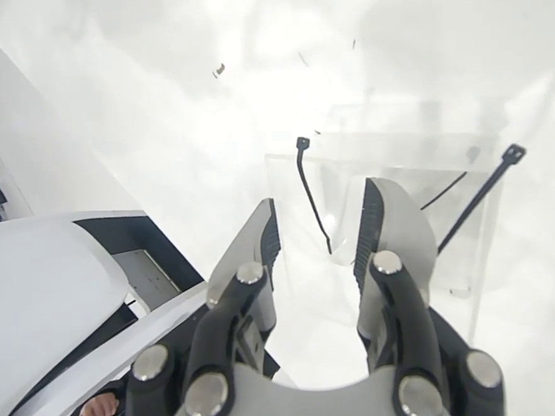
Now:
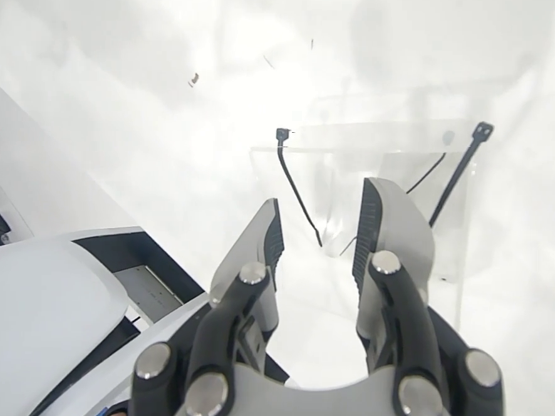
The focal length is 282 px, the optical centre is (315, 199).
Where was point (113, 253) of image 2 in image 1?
[113, 235]
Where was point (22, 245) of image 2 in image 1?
[22, 223]
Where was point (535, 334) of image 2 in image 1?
[550, 357]
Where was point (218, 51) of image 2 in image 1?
[246, 43]
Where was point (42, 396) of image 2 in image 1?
[37, 377]
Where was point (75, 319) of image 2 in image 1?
[74, 301]
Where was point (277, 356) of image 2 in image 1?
[276, 353]
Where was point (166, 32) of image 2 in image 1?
[192, 19]
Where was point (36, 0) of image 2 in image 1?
out of view
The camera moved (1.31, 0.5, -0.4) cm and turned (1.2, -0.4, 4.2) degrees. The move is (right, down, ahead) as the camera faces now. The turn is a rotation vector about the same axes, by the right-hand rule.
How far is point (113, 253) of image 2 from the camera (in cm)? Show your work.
In image 1: (113, 235)
Lens distortion: small
Without the rotation = (113, 235) rotated by (-1.2, 0.4, -4.2) degrees = (119, 255)
Shift in x = 119 - 113 = 6 px, too small to triangulate
Depth ≈ 52.9 cm
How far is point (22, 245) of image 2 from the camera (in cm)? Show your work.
In image 1: (22, 223)
Lens distortion: small
Without the rotation = (22, 223) rotated by (-1.2, 0.4, -4.2) degrees = (28, 250)
Shift in x = 28 - 22 = 6 px, too small to triangulate
Depth ≈ 34.8 cm
